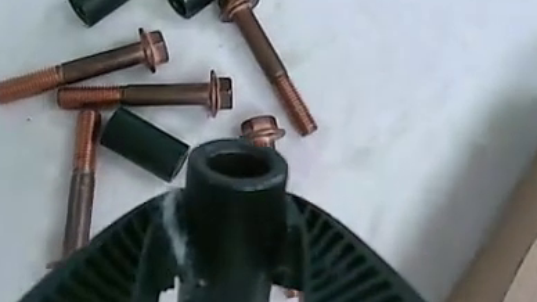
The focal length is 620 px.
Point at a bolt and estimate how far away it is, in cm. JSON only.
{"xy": [263, 129], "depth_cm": 27.6}
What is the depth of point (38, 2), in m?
0.289
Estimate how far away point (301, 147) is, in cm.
28.4
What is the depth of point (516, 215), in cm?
27.0
